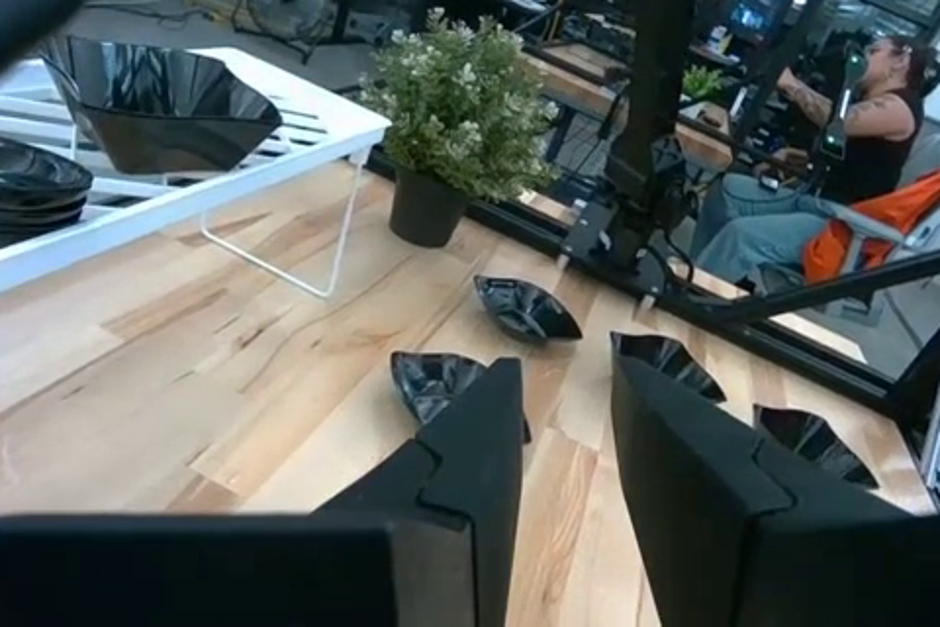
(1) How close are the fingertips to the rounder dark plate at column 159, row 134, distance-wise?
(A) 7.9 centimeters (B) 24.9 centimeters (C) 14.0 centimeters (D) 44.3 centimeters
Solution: B
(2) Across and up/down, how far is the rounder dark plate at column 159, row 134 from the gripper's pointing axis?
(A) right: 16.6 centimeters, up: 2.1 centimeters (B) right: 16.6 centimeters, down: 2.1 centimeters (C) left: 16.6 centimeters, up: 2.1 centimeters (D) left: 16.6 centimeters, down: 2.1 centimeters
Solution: C
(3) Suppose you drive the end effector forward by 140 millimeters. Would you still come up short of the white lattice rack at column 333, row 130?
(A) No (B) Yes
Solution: B
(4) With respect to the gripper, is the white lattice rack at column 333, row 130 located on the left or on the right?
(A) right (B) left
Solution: B
